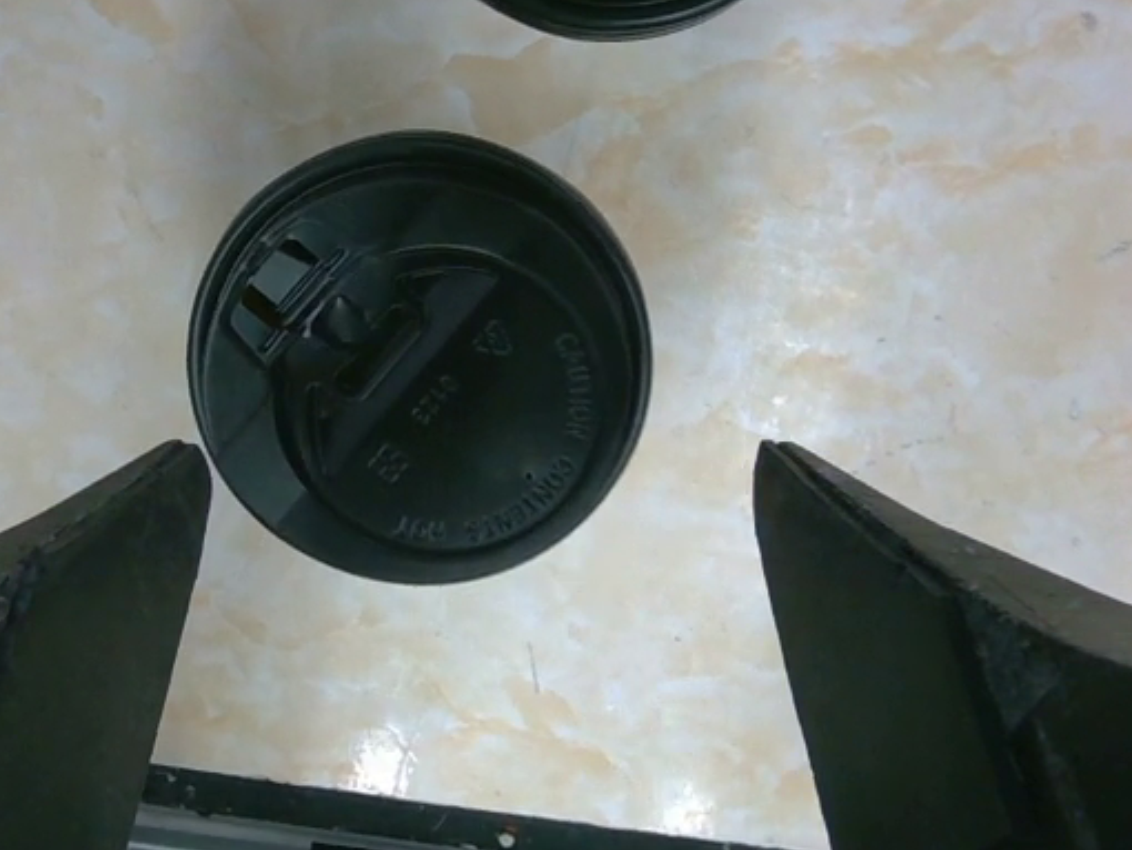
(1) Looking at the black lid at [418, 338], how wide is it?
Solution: A grasp on the black lid at [418, 338] requires a jaw opening of about 86 millimeters.
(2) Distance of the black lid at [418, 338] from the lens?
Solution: From the viewpoint of this photo, the black lid at [418, 338] is 174 millimeters away.
